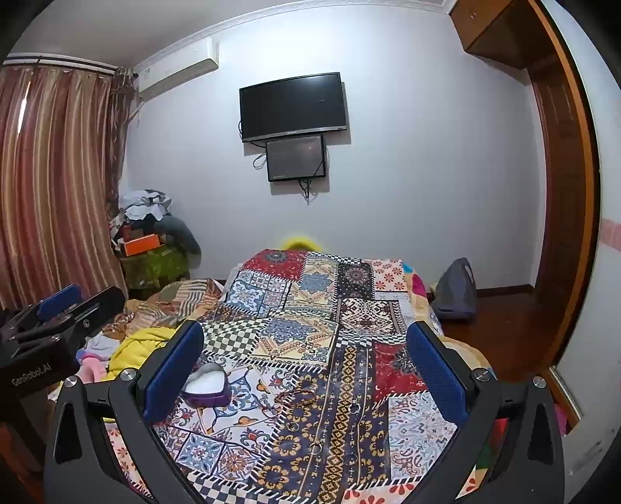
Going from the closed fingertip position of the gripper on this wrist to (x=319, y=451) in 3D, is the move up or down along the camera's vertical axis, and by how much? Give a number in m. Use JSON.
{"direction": "down", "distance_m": 0.245}

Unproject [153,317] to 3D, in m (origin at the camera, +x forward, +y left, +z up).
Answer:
(0.901, 0.668, -0.275)

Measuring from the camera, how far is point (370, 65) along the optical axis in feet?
4.027

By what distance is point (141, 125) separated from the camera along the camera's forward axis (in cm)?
164.4

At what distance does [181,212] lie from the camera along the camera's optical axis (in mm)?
1807

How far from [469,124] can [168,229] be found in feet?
7.725

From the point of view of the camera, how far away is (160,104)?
155.9 cm

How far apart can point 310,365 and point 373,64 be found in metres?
1.804

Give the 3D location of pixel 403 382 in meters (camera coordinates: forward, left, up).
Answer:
(0.338, -0.171, -0.213)

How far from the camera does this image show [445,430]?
8.41 inches

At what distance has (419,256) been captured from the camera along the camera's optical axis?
62.17 inches

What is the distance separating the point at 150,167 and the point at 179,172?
383 millimetres

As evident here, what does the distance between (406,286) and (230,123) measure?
62.97 inches

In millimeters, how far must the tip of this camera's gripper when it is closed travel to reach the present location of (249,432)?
302

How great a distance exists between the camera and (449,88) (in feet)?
3.795

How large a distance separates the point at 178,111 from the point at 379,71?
1617 mm

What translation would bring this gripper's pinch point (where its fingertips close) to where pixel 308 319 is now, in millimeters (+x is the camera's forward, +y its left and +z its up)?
(505, -14, -134)

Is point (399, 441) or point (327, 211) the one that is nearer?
point (399, 441)

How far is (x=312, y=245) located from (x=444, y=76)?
165.9cm

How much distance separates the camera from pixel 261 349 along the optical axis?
0.491 metres

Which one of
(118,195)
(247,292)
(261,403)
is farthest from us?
(118,195)

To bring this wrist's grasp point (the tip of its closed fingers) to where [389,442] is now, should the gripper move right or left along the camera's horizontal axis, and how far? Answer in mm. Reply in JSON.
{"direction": "right", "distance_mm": 115}

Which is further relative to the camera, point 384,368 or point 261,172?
point 261,172

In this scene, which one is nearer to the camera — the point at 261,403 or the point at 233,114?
the point at 261,403

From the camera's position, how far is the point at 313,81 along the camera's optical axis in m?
1.288

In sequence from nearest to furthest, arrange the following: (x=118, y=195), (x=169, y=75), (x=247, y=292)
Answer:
(x=247, y=292) → (x=169, y=75) → (x=118, y=195)

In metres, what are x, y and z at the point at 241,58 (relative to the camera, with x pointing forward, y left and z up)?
(1.347, 0.472, 1.540)
